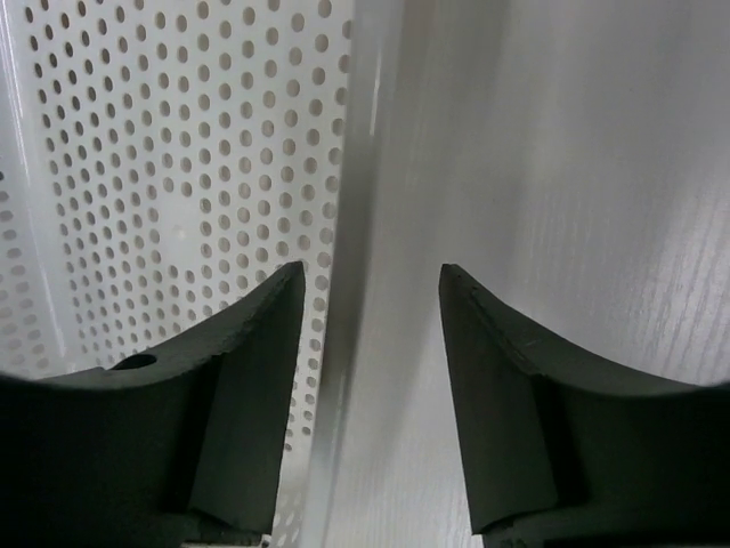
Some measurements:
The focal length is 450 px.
**If I'm looking through this camera, how far away is pixel (179, 202)? Tell me briefly.**
It's about 24.9 cm away.

**Pixel (472, 50) closer than pixel (183, 198)? Answer yes or no.**
Yes.

**Could you estimate how far pixel (441, 362) is from the camera? Tell me briefly.**
The depth is 20.4 cm.

**Is pixel (267, 199) nearer the camera than pixel (512, 257) is? Answer yes or no.**
No.

**Estimate the distance from the camera to pixel (396, 399). Tell me briefly.**
Maybe 21.5 cm.

